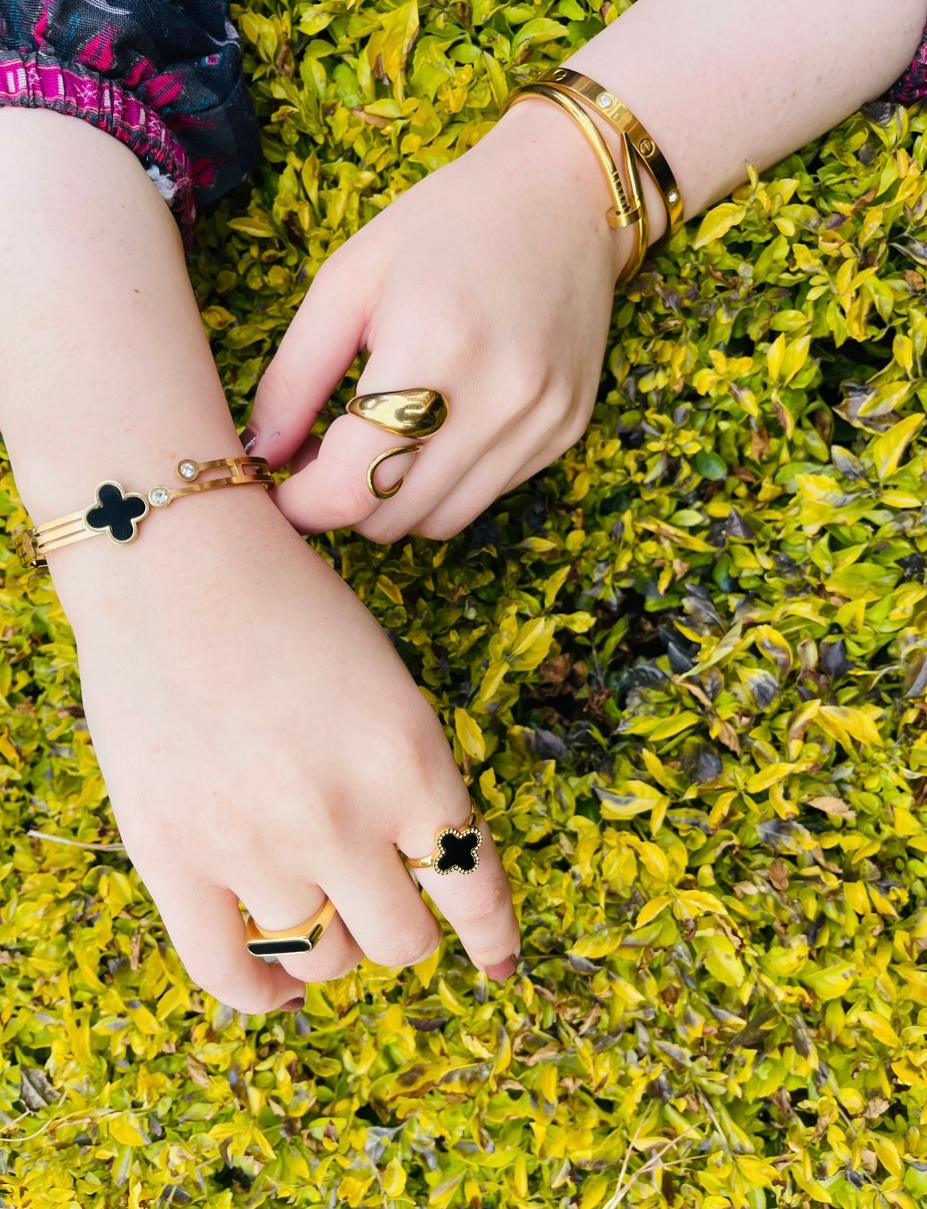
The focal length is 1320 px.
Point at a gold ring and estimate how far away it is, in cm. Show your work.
Position in the image: (399, 422)
Opposite edges: (367, 486), (419, 387)
Apparent span = sqrt((419 - 367)^2 + (486 - 387)^2) = 112 px
Actual span ≈ 2.6 cm
Depth = focal length * actual span / apparent span = 1320 * 2.6 / 112 = 30.6 cm
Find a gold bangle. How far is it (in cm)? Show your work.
Position in the image: (129, 508)
Opposite edges: (16, 549), (265, 460)
Apparent span = sqrt((265 - 16)^2 + (549 - 460)^2) = 264 px
Actual span ≈ 6.2 cm
Depth = focal length * actual span / apparent span = 1320 * 6.2 / 264 = 31.0 cm
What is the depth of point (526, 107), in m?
0.351
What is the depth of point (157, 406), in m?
0.318
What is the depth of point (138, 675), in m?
0.309
